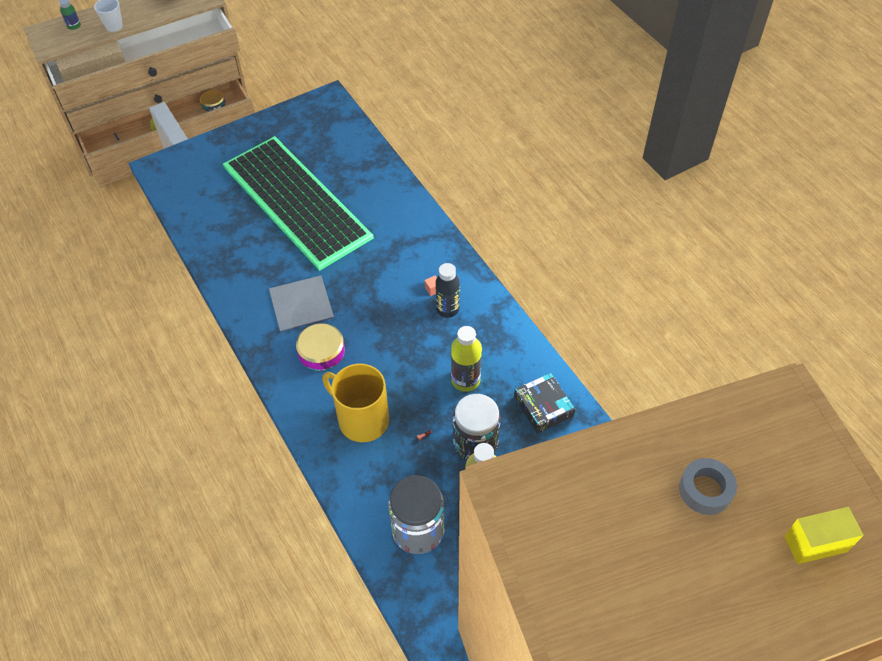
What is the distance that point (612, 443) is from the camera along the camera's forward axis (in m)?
0.97

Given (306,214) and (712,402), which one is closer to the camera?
(712,402)

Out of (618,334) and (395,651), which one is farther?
(618,334)

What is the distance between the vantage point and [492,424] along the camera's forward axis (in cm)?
147.7

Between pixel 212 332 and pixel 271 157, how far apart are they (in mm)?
1047

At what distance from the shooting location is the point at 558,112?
11.145 feet

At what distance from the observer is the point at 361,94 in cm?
346.4

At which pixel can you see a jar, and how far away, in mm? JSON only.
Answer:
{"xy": [417, 514], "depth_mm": 1370}

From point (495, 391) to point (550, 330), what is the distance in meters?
1.24

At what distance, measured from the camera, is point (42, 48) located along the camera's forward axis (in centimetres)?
287.0

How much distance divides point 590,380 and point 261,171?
1.25m

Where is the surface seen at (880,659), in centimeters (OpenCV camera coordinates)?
(47.9, 35.8, 100.8)

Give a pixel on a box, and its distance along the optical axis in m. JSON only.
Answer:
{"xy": [544, 402], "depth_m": 1.586}

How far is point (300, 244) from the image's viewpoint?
181.1cm

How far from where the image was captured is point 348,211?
1.86m

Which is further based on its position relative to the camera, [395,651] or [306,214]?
[395,651]

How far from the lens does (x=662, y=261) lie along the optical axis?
2995 mm

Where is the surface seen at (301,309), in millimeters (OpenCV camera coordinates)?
(-261, -39, 1735)

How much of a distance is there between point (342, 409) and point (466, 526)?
1.739ft
